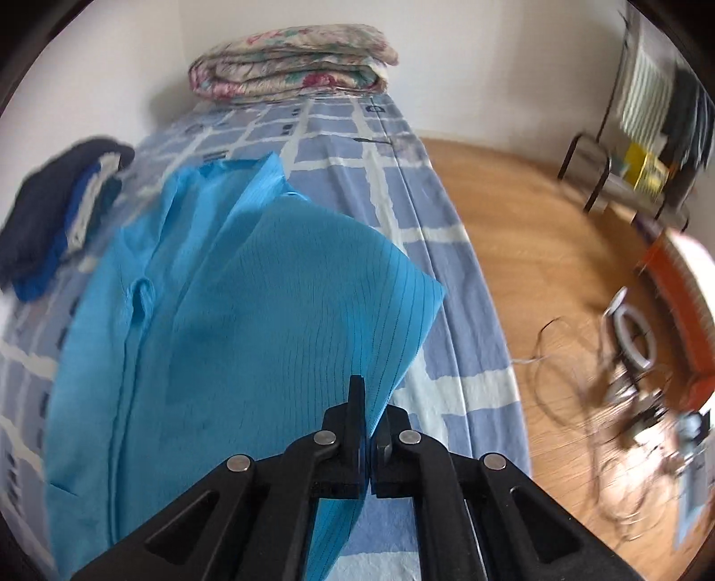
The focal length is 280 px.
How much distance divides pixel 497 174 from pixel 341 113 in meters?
0.843

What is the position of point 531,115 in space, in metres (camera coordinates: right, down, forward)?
(1.030, -1.168, 1.097)

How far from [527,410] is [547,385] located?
8.8cm

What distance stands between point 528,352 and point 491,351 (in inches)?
17.35

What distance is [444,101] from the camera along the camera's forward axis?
1134 millimetres

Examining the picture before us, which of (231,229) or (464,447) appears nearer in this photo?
(464,447)

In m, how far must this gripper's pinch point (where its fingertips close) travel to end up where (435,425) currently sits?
0.105

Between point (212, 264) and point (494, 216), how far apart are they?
0.931 meters

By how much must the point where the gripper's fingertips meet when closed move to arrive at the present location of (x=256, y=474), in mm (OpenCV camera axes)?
(-30, 9, -66)

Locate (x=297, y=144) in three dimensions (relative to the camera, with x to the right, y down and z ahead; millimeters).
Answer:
(-128, -342, 487)

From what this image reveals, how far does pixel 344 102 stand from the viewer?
0.713m

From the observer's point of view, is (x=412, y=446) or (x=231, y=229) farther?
(x=231, y=229)

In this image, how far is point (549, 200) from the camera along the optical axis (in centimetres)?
100.7

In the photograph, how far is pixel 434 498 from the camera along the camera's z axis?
0.175 ft

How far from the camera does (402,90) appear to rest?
1095 millimetres

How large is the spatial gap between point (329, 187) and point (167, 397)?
34.4cm

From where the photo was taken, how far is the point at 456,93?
1.080 m

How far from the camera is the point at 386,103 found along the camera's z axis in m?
0.721

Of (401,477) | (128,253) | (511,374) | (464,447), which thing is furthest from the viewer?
(128,253)

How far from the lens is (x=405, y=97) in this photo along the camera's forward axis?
1131 millimetres

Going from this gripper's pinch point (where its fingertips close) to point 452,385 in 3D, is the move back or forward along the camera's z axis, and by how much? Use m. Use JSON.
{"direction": "forward", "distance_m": 0.088}

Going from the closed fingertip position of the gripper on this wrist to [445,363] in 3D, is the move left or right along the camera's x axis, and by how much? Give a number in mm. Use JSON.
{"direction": "right", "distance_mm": 74}

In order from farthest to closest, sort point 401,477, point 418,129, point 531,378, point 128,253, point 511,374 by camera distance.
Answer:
point 418,129
point 531,378
point 128,253
point 511,374
point 401,477

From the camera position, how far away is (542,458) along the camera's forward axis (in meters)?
0.424

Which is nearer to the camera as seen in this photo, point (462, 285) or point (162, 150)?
point (462, 285)

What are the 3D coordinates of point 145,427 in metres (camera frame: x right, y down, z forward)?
(-0.185, 0.101, 0.169)

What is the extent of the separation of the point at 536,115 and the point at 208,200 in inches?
71.10
